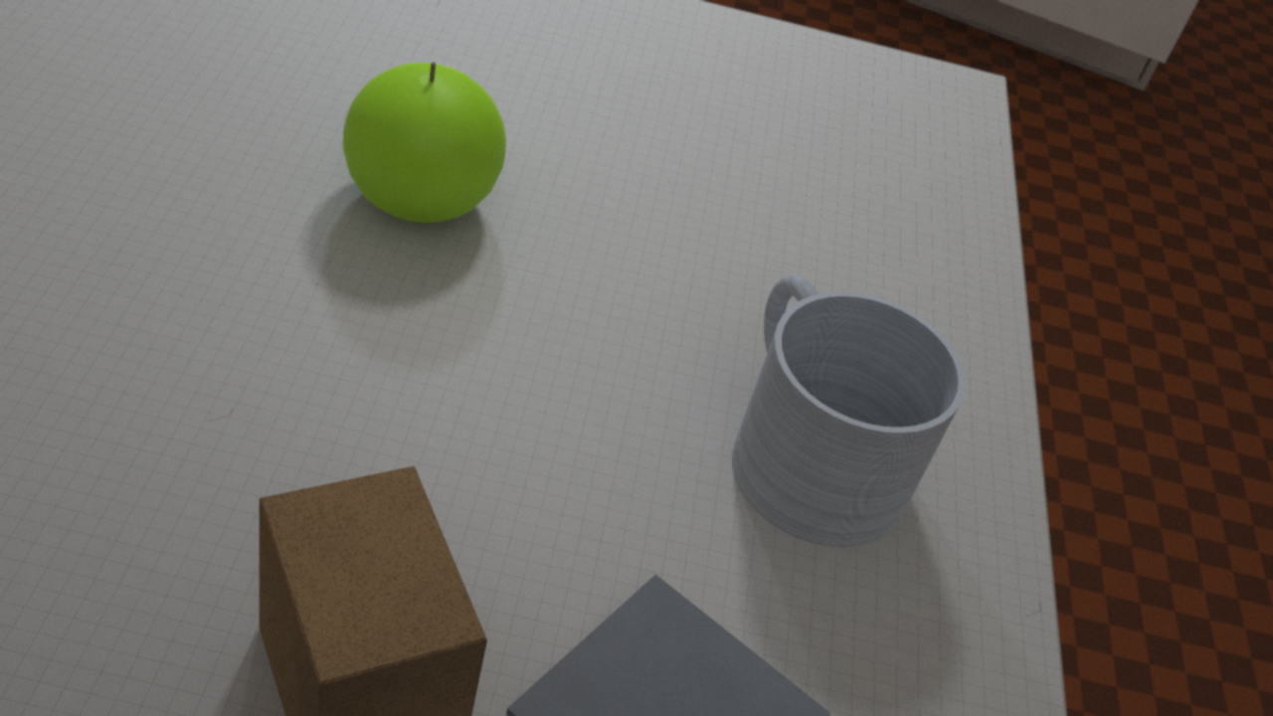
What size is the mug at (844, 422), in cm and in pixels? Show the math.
Real span ≈ 11.5 cm
Edges: (813, 542), (878, 297)
Span in pixels = √((878 - 813)² + (542 - 297)²) = 253 px
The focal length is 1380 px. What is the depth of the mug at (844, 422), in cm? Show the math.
Depth = focal length · real span / span in pixels = 1380 · 11.5 / 253 = 62.7 cm
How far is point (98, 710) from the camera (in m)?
0.502
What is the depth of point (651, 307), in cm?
71.4
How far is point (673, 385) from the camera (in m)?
0.677
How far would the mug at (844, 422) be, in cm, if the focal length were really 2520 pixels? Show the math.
Depth = focal length · real span / span in pixels = 2520 · 11.5 / 253 = 114.5 cm
